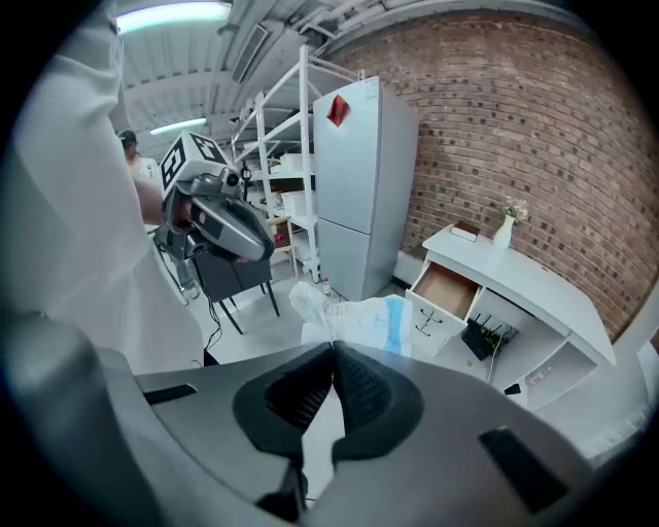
**how far is the grey fridge near (362, 184) from the surface at (237, 329) in real life
Give it in feet.**
4.7 ft

**Quick one: depth of the grey fridge near (362, 184) (feet)?**
2.9 ft

**Depth-wise, the surface at (237, 329) or the surface at (403, 246): which comes first?**
the surface at (237, 329)

**Estimate depth: the surface at (350, 350). Give it in feet.**
0.3 ft

**Out of the surface at (360, 229) and the surface at (274, 284), which is closer in?**
the surface at (360, 229)

**depth of the surface at (286, 136)
Give it in feet.**
4.8 ft

**Give me the range from the camera to the surface at (322, 220). Give it in feet.**
4.3 ft

**Could you tell me how far apart the surface at (360, 229) and the surface at (274, 284) really are (feet)?**
3.8 ft

